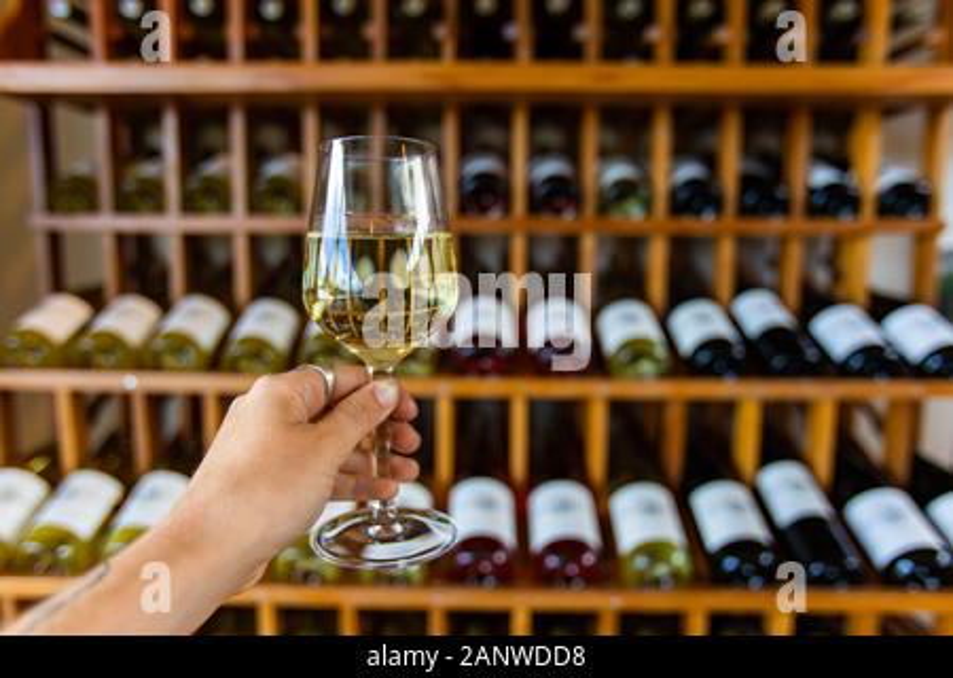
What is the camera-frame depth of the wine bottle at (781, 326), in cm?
99.3
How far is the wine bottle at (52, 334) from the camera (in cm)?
100.9
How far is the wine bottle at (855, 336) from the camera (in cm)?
97.9
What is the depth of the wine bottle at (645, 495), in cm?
94.5
